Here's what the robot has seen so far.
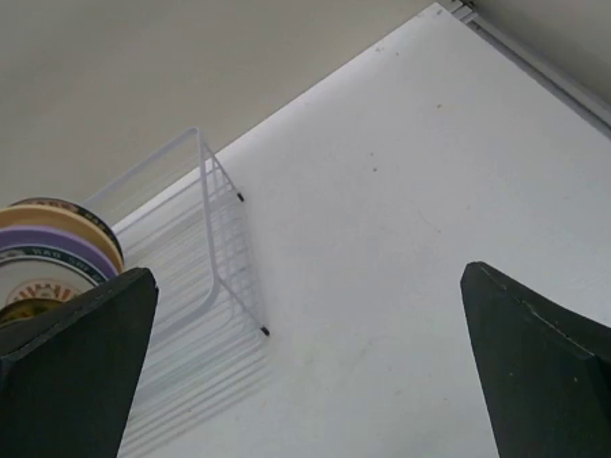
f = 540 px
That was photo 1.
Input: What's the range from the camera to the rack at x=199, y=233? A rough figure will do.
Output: Its depth is about 0.74 metres.
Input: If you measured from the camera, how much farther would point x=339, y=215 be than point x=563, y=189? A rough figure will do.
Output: I'd say 0.14 metres.
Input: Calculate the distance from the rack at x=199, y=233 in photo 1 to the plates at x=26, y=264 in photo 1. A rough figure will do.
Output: Somewhere around 0.21 metres.
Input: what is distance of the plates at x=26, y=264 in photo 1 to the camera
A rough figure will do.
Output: Approximately 0.63 metres.
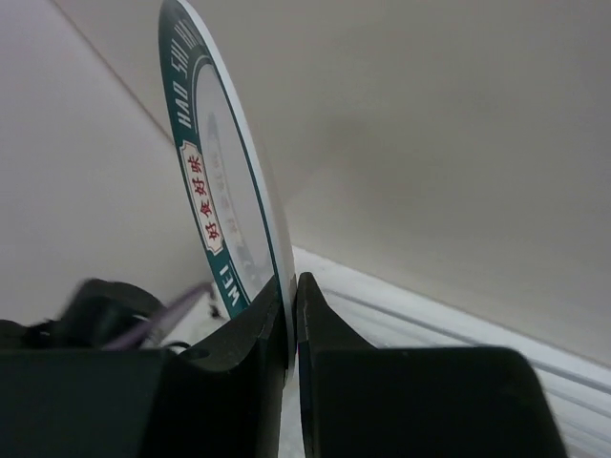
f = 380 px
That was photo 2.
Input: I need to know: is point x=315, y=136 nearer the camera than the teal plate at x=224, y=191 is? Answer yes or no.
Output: no
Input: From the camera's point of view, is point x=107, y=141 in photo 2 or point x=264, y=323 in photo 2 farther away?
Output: It's point x=107, y=141 in photo 2.
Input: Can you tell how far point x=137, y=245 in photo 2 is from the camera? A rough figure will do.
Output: Looks like 0.72 metres.
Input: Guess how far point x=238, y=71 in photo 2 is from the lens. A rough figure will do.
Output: 0.37 metres from the camera.
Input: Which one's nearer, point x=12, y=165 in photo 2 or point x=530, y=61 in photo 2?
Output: It's point x=530, y=61 in photo 2.
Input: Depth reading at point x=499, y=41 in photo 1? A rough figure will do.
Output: Somewhere near 0.67 metres.
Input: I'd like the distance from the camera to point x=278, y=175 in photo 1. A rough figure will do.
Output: It's roughly 0.72 metres from the lens.
